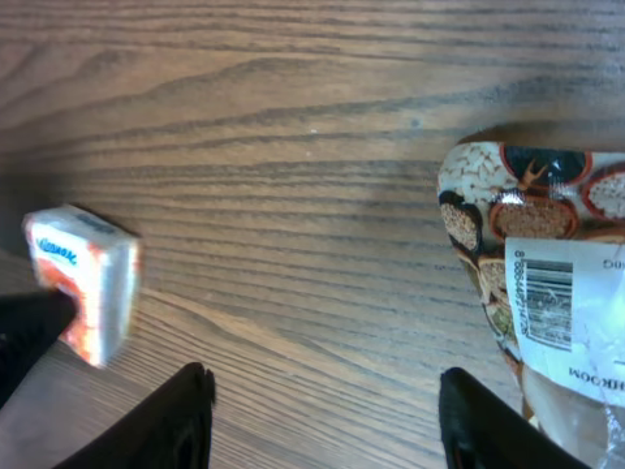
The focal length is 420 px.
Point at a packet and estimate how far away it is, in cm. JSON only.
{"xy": [83, 252], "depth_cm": 19.9}
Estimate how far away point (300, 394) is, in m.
0.207
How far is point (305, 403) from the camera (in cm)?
20.7
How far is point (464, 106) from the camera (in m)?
0.138
